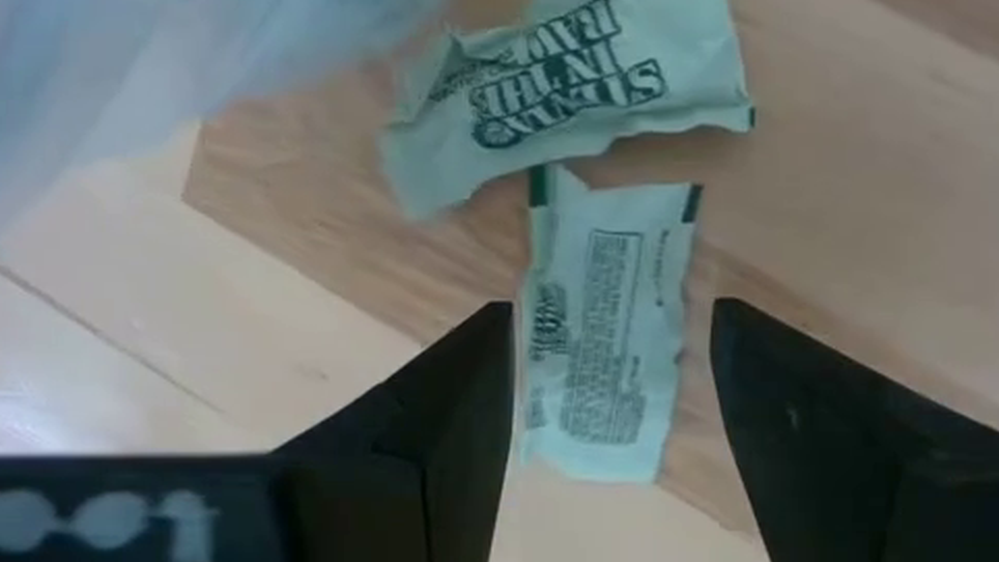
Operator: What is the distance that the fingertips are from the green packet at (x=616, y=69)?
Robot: ~1.7 inches
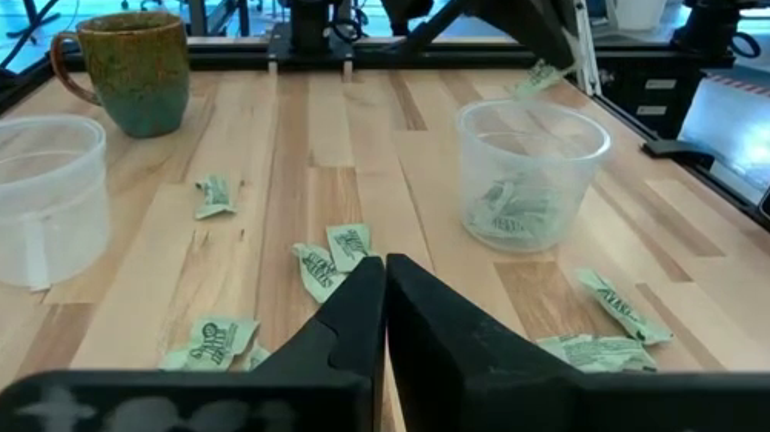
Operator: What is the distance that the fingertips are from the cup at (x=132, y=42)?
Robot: ~17.5 inches
